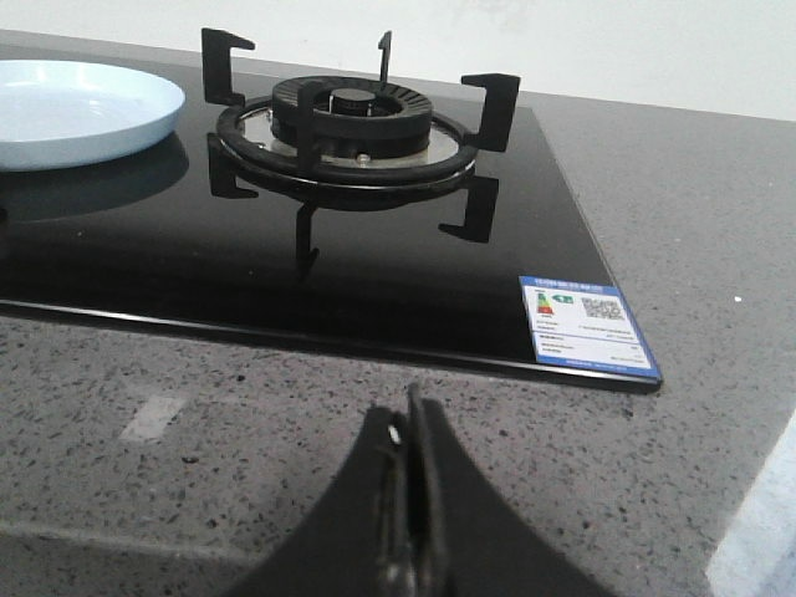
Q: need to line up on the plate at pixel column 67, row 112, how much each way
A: left 22.4 centimetres, then up 3.3 centimetres
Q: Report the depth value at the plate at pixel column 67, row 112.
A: about 41.4 centimetres
